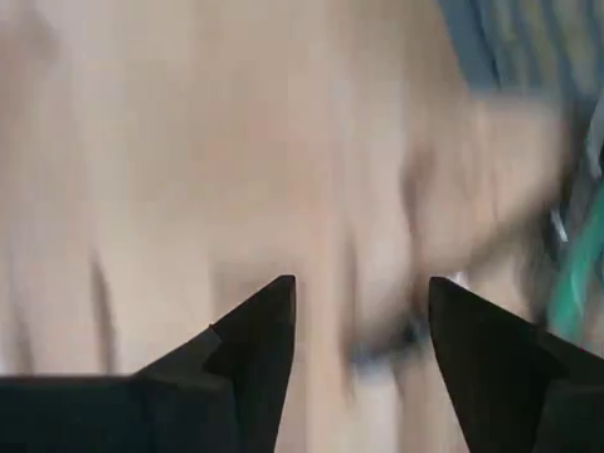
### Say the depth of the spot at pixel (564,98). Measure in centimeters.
19 cm.

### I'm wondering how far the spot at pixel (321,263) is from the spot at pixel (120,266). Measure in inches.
3 in.

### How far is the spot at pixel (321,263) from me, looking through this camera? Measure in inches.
8 in.

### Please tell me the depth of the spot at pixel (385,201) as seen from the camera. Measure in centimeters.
19 cm.

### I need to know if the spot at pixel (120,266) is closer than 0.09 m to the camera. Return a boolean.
False

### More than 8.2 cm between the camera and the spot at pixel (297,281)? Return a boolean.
True

